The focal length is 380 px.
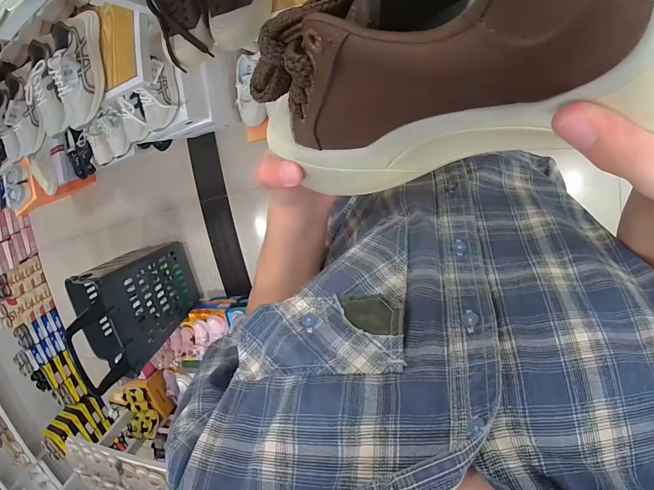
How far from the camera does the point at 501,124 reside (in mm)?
126

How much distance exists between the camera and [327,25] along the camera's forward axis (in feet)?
0.381

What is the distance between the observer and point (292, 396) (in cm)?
21.6

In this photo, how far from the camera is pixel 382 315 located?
0.226 m

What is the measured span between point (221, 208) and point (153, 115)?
741 mm

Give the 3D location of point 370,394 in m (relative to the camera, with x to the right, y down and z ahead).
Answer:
(0.022, 0.084, 0.200)

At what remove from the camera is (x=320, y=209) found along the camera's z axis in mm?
329

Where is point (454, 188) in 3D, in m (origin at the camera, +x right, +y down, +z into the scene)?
(0.111, -0.050, 0.319)

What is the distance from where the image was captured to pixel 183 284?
1.647 metres

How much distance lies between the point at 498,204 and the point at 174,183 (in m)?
1.690

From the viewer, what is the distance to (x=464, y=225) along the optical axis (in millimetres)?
290

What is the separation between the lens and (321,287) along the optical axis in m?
0.278

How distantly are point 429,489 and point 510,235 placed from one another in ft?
0.690

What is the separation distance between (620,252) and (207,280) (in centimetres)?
179.1

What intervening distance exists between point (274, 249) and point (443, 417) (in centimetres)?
22.6

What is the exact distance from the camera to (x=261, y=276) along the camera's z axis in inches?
15.02

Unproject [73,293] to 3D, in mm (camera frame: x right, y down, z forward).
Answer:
(-1171, 219, 1428)

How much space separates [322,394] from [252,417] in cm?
5.4
